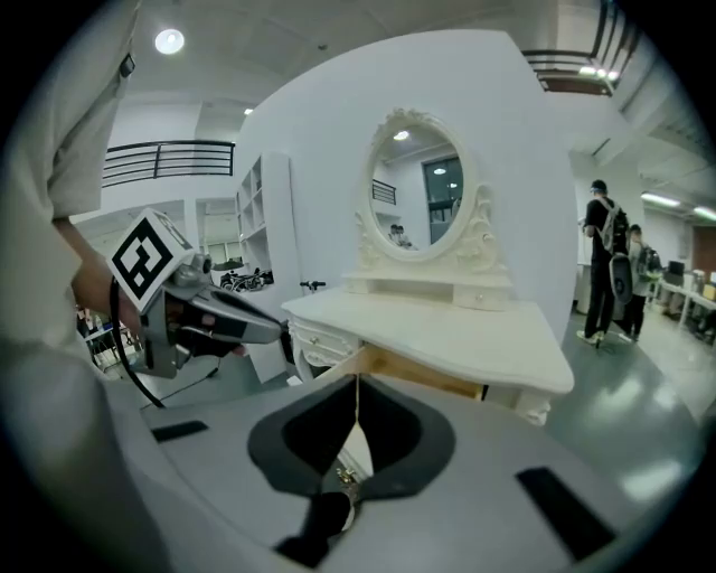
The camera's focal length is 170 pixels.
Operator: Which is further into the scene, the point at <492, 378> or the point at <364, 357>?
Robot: the point at <364, 357>
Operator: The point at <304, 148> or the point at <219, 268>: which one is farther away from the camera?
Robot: the point at <219, 268>
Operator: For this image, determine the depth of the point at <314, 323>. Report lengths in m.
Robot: 0.593 m
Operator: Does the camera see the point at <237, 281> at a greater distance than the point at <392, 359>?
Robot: yes
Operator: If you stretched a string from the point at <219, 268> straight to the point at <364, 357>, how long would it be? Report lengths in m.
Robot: 2.560 m
